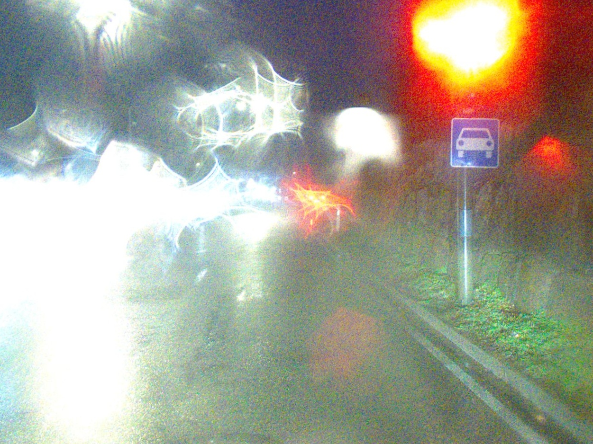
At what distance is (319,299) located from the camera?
37.9 feet

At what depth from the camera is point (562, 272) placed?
27.3 ft

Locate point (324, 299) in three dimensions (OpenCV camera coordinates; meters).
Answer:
(0.42, 1.12, 11.64)

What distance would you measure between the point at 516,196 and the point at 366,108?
1499cm

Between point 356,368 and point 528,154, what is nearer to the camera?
point 356,368

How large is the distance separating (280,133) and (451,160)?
61122 millimetres

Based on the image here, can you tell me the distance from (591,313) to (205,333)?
4.01 meters

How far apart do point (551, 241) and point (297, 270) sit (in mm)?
7288

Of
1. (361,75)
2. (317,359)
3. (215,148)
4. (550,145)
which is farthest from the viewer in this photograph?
(215,148)

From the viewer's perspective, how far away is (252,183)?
7054 centimetres

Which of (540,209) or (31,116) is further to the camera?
(31,116)

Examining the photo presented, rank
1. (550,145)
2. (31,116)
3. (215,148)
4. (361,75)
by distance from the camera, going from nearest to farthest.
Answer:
1. (550,145)
2. (31,116)
3. (361,75)
4. (215,148)

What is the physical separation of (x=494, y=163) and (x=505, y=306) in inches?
122

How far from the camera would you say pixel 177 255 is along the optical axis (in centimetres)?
1919

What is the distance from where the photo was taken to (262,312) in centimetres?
1014

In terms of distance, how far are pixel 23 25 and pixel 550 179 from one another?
46.4ft

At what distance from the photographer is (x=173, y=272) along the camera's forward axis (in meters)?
15.0

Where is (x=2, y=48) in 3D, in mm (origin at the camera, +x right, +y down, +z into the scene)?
(-7282, -4074, 18691)

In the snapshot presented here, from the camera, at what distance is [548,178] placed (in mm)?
9239

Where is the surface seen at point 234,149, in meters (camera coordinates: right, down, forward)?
(-5.71, -6.40, 70.31)

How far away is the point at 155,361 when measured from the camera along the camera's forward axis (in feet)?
24.3

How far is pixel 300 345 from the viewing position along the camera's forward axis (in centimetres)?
787

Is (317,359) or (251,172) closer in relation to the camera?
(317,359)
